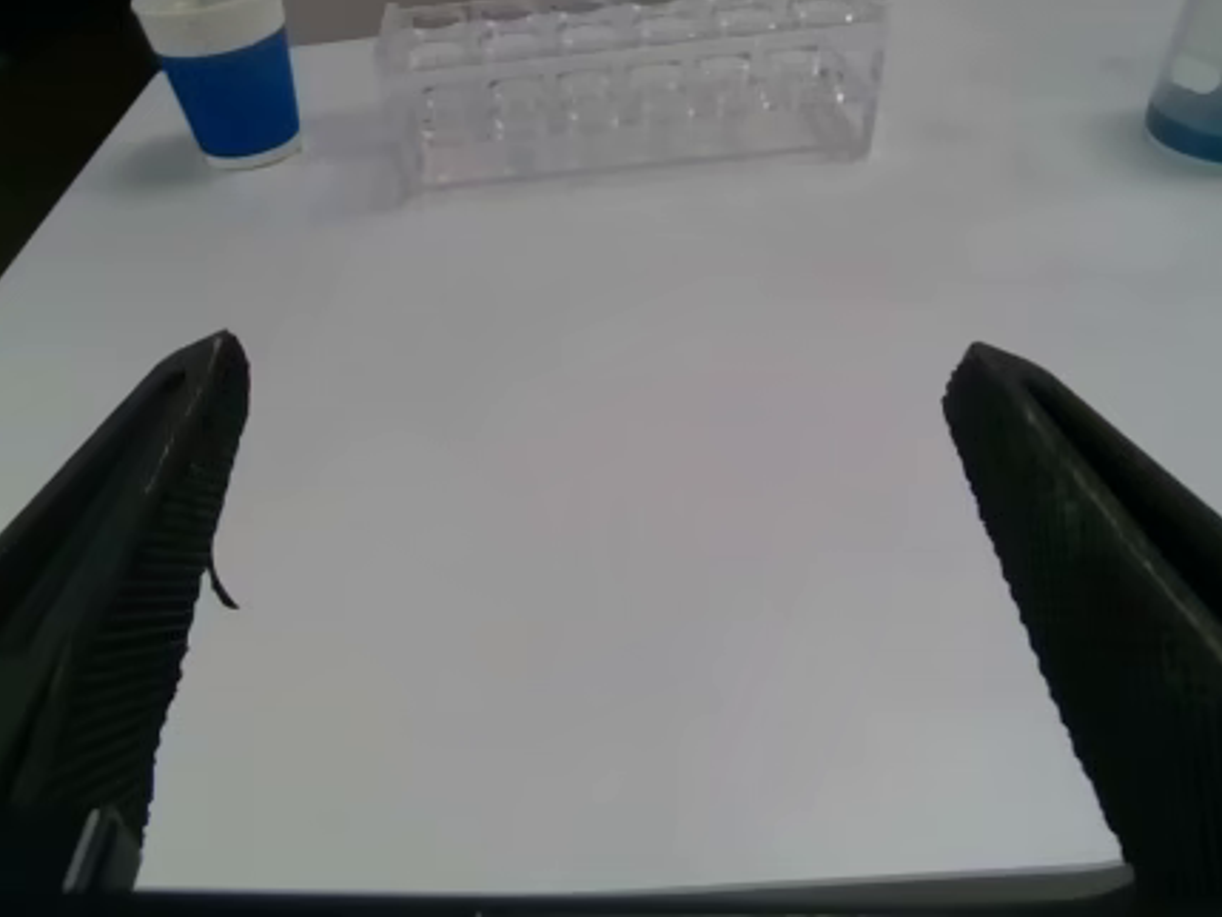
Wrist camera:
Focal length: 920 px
### In this image, is the cup at column 220, row 44 narrower than 8 cm?
Yes

